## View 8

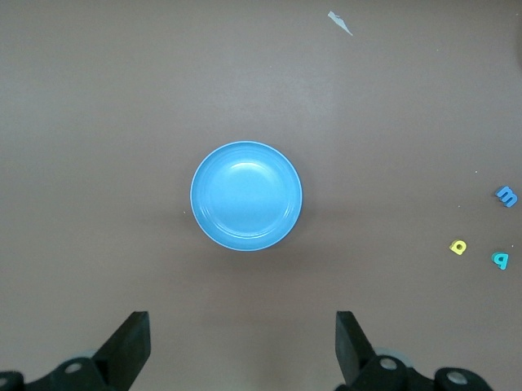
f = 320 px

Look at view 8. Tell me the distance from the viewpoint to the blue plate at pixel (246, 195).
57.5 centimeters.
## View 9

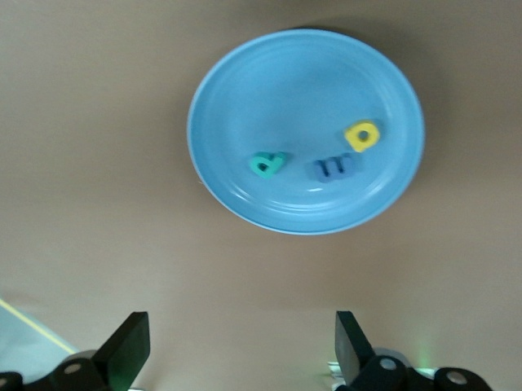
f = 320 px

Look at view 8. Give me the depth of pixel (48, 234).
59.9 centimeters.
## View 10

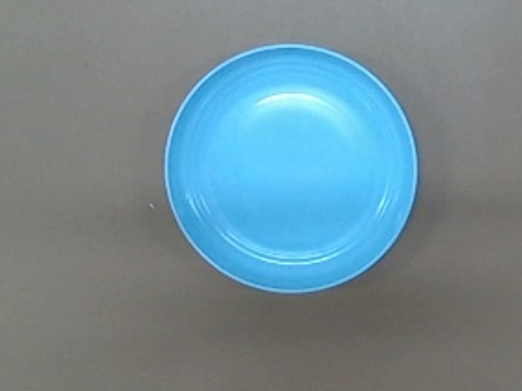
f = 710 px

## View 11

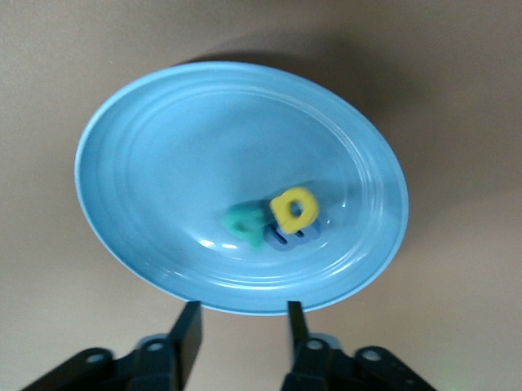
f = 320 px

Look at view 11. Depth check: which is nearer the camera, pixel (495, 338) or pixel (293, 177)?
Pixel (293, 177).
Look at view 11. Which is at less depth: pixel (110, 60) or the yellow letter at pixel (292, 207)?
Pixel (110, 60).
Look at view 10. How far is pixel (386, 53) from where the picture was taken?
55.5 centimeters.
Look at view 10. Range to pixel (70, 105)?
59.0 centimeters.
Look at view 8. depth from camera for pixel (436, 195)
57.7 centimeters.
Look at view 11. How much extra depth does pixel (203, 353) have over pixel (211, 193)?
15.6 centimeters.
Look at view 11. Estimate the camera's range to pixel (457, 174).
18.5 centimeters.
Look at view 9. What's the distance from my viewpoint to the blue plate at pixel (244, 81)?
25.5 centimeters.
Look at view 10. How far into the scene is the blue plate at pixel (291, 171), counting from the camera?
57.4 centimeters.
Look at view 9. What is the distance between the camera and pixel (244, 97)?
26.5 centimeters.
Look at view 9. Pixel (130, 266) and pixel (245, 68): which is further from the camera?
Pixel (130, 266).
